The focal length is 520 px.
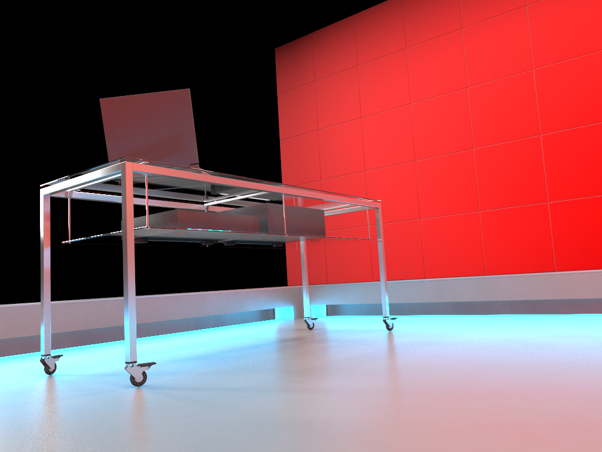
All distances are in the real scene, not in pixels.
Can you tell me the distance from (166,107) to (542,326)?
1.98 metres

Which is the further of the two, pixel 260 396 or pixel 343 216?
pixel 343 216

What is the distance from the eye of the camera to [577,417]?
3.17 ft

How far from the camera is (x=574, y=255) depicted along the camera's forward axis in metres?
3.64

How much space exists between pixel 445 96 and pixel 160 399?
3.67 metres

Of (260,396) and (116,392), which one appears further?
(116,392)

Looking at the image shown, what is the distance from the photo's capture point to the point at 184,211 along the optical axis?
6.37ft

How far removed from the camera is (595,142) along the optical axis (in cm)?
359

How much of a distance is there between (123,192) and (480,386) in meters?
1.14

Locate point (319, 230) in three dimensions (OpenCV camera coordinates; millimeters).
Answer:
(92, 22, 2596)

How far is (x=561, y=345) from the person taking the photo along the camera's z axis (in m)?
1.86

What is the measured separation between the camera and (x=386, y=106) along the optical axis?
15.2 ft

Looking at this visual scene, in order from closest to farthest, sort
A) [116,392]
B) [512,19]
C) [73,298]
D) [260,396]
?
1. [260,396]
2. [116,392]
3. [73,298]
4. [512,19]

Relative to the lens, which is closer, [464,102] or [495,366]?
[495,366]

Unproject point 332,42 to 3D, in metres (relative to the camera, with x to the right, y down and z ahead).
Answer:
(0.30, -1.78, 5.05)

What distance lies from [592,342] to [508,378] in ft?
2.47

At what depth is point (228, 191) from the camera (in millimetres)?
2248

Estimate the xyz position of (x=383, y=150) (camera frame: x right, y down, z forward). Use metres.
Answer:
(0.73, -0.67, 4.63)

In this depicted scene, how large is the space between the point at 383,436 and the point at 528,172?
3.41m

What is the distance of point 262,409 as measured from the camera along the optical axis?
1171mm

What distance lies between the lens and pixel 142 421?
112cm

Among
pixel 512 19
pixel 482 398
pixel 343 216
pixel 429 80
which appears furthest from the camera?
pixel 343 216

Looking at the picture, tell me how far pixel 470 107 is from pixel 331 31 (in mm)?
1671
